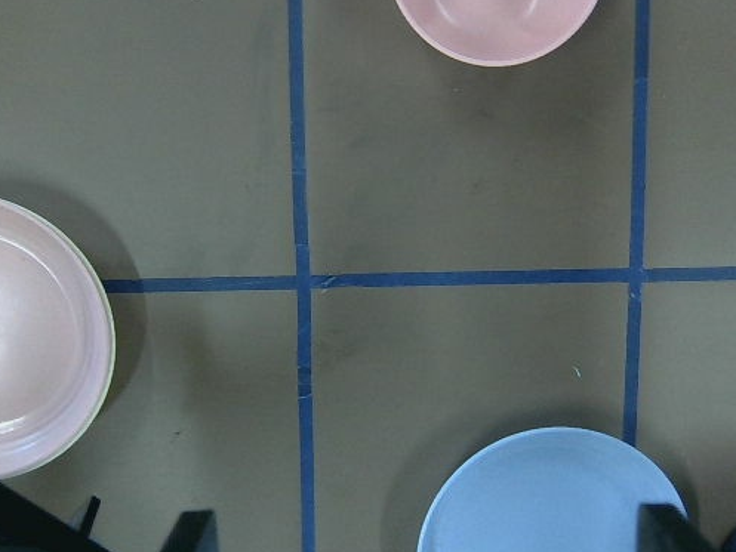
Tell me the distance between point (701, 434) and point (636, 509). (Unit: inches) 2.9
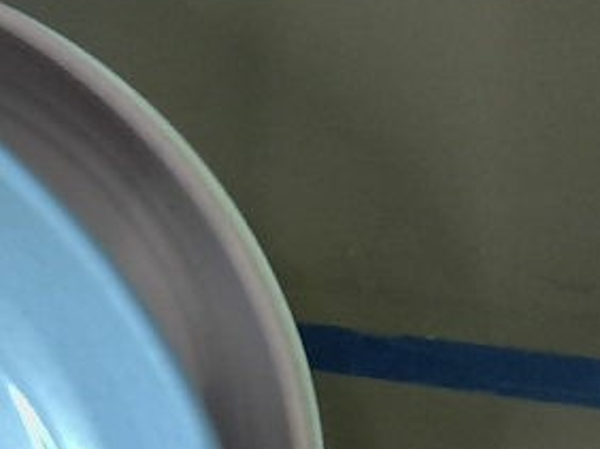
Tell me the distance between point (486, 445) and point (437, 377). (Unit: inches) 0.7
